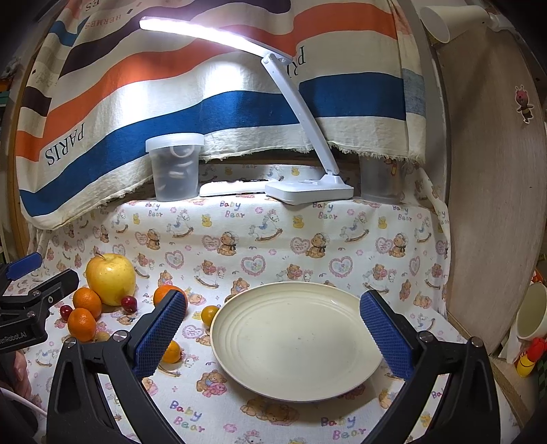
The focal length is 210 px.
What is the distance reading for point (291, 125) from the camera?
35.9 cm

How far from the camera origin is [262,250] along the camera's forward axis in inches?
12.13

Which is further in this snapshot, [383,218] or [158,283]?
[158,283]

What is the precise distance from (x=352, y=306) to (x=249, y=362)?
154mm

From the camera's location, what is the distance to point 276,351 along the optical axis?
0.663 ft

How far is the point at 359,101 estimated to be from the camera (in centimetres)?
22.3

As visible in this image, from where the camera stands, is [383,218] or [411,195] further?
[411,195]

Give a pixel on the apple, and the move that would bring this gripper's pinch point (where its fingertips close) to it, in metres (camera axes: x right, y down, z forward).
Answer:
(110, 278), offset (-0.237, 0.033, 0.101)

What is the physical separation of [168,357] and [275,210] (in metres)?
0.233

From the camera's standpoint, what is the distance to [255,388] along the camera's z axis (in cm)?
14.9

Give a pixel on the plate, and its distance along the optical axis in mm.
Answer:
(294,337), 224 mm

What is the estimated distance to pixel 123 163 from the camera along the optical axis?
0.274m

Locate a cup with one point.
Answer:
(531,315)

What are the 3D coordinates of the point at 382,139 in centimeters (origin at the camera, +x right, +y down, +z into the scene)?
(14.0, -11.8, 22.7)

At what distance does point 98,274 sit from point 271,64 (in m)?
0.391

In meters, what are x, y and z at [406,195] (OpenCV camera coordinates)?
(0.255, -0.067, 0.341)

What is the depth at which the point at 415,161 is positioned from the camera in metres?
0.213

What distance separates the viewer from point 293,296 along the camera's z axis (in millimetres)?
292

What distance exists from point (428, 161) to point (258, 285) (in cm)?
39.3

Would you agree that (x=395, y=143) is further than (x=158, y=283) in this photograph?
No

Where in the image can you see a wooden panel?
(495, 204)
